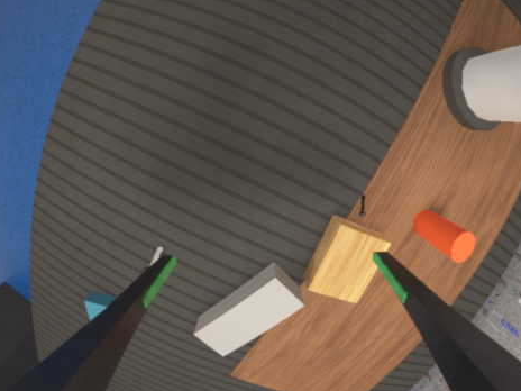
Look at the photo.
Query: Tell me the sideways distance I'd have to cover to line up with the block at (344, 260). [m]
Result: right: 0.061
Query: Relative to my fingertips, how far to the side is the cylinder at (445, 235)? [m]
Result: right: 0.147
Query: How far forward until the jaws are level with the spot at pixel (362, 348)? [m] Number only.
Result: 0.108
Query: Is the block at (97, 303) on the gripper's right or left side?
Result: left
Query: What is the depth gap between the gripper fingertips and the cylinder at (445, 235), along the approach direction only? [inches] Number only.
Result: 2.3
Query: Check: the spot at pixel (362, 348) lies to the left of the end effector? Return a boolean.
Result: False
